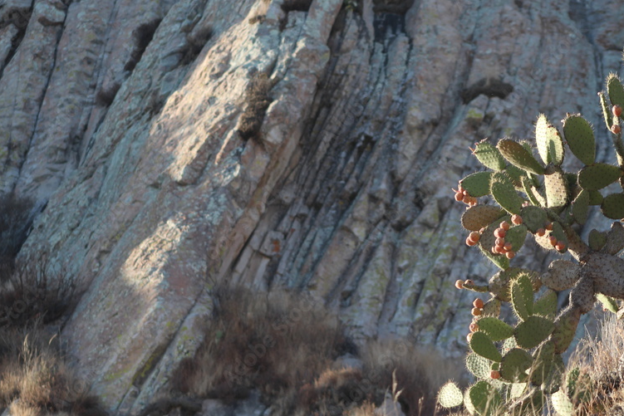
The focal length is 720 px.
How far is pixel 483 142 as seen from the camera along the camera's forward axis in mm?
6028

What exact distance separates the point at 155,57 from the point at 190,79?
7.53 feet

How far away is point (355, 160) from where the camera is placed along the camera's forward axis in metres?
12.5

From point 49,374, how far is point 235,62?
6.37 metres

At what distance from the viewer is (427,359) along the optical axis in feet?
30.7

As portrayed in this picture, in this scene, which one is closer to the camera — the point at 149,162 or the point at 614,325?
the point at 614,325

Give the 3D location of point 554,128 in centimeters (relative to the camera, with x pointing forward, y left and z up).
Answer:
(548, -185, 61)

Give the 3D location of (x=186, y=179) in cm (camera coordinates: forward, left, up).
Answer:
(1132, 198, 44)

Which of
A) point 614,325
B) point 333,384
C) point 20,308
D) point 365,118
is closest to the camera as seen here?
point 614,325

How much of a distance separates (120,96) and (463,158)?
7478 mm

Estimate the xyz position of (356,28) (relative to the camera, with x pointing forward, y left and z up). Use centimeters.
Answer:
(1344, -82, 334)

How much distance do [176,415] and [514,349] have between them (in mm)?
5136

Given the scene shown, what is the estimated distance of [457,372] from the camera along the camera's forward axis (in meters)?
9.14

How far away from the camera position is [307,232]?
11993 millimetres

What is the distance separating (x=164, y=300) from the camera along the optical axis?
9.93m

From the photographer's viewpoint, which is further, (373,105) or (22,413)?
(373,105)

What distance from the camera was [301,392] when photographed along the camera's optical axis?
8616 millimetres

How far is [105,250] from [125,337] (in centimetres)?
218

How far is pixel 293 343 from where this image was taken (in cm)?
963

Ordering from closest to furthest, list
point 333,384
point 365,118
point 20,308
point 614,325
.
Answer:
1. point 614,325
2. point 333,384
3. point 20,308
4. point 365,118

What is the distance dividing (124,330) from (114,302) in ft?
2.11

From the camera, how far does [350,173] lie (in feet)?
40.6

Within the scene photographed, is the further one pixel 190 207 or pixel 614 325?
pixel 190 207
